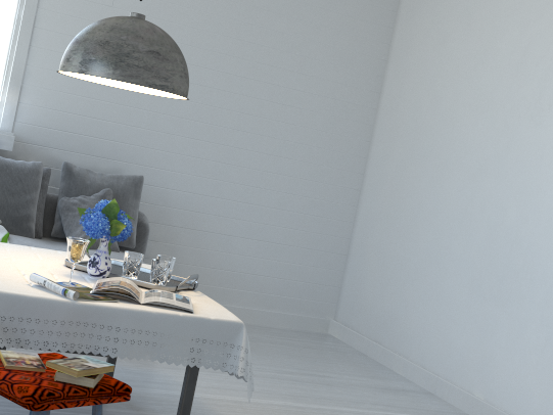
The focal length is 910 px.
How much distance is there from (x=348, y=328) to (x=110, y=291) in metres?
4.42

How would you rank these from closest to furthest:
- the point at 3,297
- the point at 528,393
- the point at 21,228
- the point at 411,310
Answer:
1. the point at 3,297
2. the point at 528,393
3. the point at 21,228
4. the point at 411,310

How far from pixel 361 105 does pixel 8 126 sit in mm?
3027

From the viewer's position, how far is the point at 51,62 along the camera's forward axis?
699 centimetres

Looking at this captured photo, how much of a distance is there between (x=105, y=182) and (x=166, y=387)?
211 cm

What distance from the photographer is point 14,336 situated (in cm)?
338

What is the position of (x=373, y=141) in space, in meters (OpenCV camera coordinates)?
(0.86, -0.59, 8.03)

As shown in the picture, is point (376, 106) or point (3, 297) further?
point (376, 106)

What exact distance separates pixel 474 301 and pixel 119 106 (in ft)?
10.3

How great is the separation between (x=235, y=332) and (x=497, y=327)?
2.85 metres

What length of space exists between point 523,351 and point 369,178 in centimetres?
263

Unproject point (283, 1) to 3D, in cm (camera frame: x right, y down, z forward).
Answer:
(6, -175, 764)

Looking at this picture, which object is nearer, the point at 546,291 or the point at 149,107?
the point at 546,291

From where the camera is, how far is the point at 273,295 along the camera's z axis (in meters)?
7.92

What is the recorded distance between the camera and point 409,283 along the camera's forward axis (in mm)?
7111

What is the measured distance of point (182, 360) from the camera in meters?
3.63

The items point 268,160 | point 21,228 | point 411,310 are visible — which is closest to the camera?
point 21,228

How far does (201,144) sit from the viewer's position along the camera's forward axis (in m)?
7.52

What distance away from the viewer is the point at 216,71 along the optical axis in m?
7.49

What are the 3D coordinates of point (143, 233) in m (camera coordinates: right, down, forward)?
(-1.02, 0.20, 6.97)

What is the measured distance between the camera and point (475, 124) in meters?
6.64

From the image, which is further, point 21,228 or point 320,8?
point 320,8

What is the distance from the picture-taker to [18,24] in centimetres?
688
